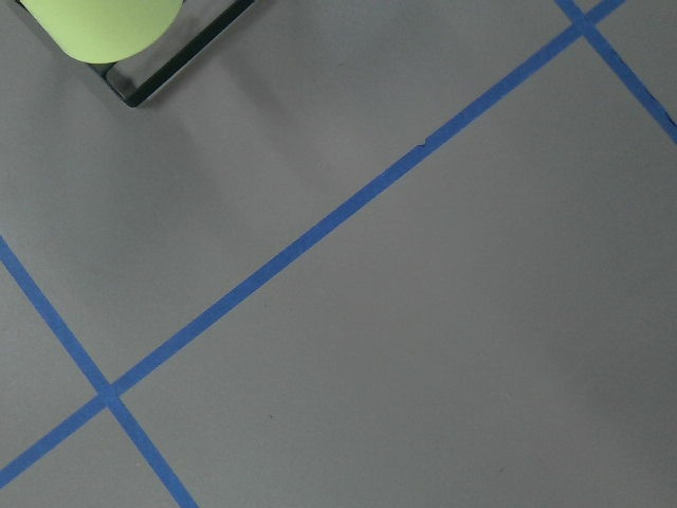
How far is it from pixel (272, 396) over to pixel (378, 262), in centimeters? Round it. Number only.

11

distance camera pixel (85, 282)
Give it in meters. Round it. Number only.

0.34

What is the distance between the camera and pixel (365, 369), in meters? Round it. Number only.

0.33

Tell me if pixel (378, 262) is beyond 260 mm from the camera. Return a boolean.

true

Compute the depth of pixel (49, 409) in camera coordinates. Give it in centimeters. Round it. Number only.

33

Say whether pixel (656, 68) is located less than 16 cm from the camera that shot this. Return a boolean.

false

